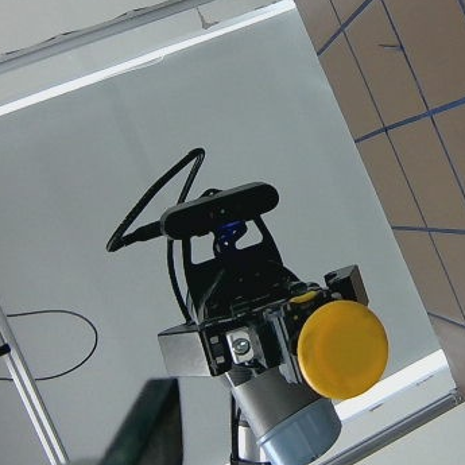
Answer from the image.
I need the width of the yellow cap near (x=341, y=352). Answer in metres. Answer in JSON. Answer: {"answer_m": 0.036}
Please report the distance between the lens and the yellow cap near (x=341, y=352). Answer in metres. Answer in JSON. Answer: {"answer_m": 0.246}
